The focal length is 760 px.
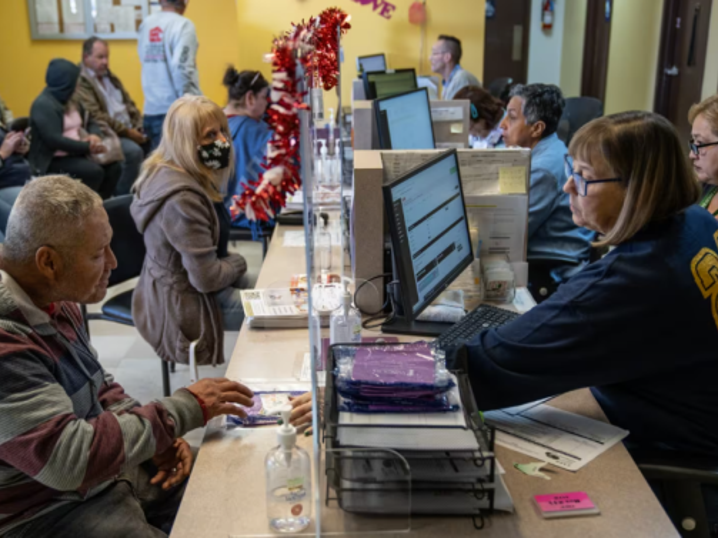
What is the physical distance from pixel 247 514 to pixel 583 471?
1.95ft

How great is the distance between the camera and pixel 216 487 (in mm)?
1334

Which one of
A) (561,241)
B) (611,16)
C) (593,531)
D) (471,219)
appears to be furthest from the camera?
(611,16)

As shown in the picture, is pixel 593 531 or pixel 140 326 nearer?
pixel 593 531

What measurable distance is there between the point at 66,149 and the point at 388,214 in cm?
404

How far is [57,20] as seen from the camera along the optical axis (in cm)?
738

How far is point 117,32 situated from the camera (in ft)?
24.4

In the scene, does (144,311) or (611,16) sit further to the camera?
(611,16)

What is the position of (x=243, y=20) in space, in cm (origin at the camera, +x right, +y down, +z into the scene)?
(-113, -242, 741)

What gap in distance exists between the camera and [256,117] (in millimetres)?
4220

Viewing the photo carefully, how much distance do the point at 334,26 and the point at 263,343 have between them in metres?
2.35

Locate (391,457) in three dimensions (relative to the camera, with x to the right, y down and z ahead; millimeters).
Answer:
(50, 287, 1165)

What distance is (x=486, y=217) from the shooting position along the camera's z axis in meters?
2.32

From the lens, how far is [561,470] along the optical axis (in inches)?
54.1

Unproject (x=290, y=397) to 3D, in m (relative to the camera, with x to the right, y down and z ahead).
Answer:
(-0.15, 0.28, 1.65)

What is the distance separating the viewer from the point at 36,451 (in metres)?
1.27

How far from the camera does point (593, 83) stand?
7937 millimetres

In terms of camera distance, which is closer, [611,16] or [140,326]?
[140,326]

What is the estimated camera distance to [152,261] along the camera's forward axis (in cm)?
259

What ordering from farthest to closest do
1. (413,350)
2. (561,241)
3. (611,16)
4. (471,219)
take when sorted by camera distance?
(611,16), (561,241), (471,219), (413,350)

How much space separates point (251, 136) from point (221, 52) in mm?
4100

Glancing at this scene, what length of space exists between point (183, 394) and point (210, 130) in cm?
132

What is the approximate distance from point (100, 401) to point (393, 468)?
0.84 m
